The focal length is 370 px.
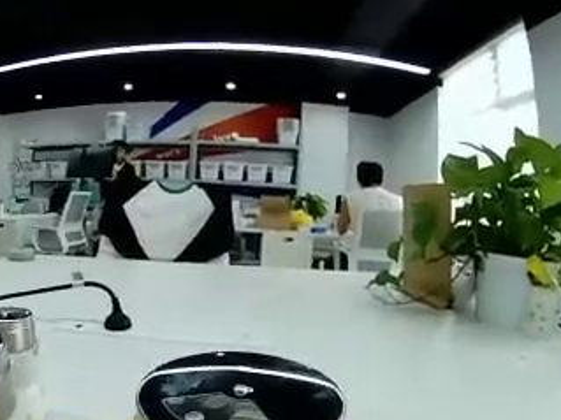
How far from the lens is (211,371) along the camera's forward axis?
91 millimetres

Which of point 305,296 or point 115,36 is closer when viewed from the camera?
point 305,296

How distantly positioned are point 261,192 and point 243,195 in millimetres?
239

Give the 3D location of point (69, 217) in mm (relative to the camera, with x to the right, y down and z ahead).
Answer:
(-1805, 13, 2841)

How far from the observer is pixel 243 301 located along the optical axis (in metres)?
0.65

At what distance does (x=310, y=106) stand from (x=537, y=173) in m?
4.82

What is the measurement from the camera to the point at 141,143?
4937mm

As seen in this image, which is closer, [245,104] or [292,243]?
[292,243]

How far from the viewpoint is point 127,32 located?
339.6 cm

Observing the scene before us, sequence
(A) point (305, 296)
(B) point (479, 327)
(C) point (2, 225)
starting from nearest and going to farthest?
(B) point (479, 327) → (A) point (305, 296) → (C) point (2, 225)

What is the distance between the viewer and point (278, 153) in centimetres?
505.3

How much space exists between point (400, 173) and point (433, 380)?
489.4cm

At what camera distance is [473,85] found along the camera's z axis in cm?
321.4

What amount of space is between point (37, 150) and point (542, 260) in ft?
19.13

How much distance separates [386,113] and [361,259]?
343.5 centimetres

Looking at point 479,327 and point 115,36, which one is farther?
point 115,36

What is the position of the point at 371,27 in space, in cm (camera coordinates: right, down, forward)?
(94.4, -184.6, 333.2)

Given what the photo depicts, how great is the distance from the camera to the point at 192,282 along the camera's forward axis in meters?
0.79

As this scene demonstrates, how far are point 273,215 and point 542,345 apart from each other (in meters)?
2.53

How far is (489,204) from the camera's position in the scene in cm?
58.6

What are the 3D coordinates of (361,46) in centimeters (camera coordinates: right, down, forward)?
(91.7, -181.6, 376.2)

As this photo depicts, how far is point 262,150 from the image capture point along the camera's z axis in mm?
5035

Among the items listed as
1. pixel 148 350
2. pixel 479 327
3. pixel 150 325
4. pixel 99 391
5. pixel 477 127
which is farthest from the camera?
pixel 477 127
